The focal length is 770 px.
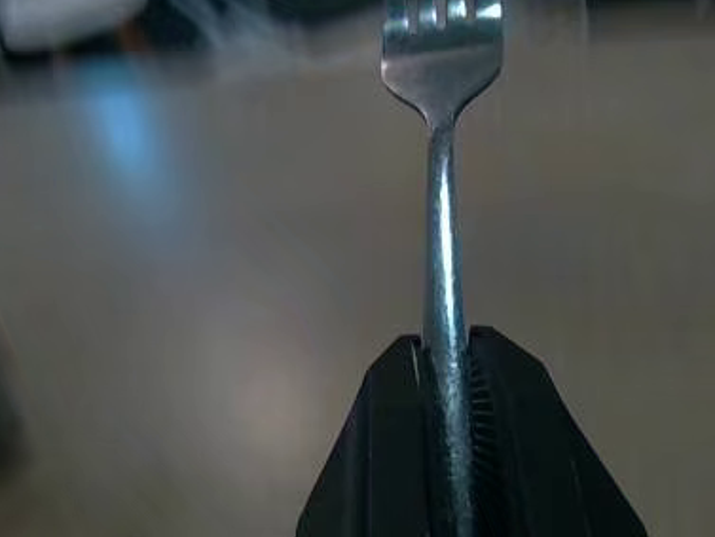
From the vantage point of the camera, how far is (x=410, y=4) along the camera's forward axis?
14.5cm

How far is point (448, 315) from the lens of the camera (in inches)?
4.10

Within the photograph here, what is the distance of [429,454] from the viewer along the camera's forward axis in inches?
3.20

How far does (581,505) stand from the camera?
2.88 inches

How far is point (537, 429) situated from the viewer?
8.2cm

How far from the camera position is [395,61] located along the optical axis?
14.2cm

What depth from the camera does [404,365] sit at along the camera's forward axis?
0.308 feet

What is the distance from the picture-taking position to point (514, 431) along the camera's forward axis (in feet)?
0.27

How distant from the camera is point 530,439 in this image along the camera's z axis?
0.08m
